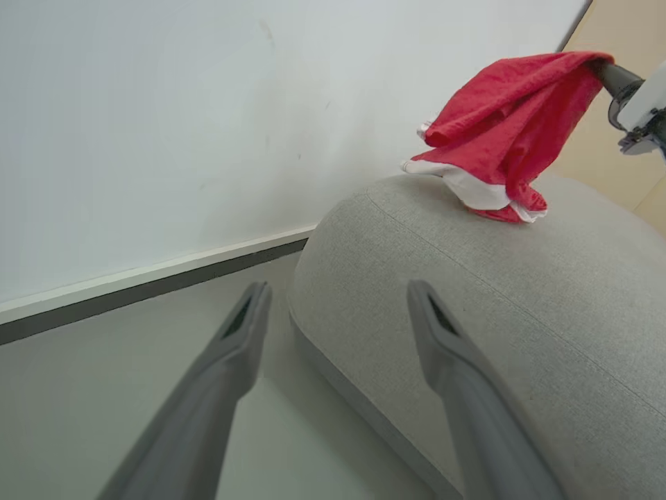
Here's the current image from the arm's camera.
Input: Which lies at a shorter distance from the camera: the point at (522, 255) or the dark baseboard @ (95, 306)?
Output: point at (522, 255)
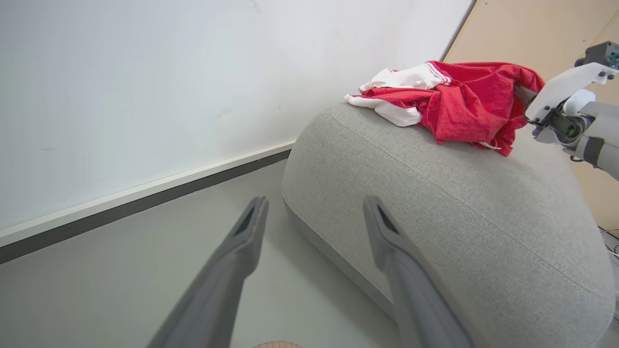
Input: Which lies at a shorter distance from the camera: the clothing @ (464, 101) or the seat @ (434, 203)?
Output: seat
